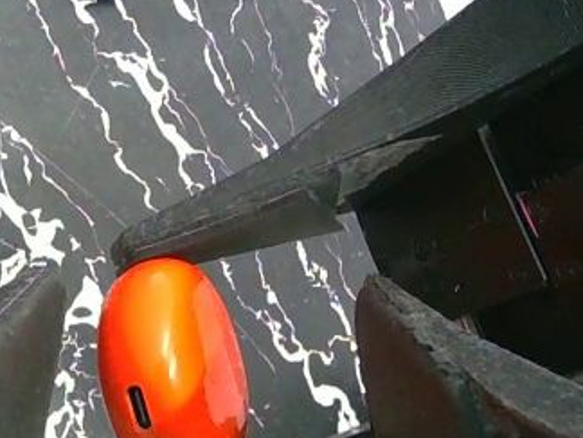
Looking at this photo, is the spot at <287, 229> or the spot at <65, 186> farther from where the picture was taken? The spot at <65, 186>
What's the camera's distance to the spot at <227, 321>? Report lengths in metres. 0.159 meters
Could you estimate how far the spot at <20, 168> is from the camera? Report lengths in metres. 0.275 meters
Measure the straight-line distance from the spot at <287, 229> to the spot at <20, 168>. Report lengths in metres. 0.148 meters
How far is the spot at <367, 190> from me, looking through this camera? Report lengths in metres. 0.188 meters
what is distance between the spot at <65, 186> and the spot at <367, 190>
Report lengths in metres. 0.154 meters
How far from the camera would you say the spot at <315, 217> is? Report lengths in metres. 0.176 meters
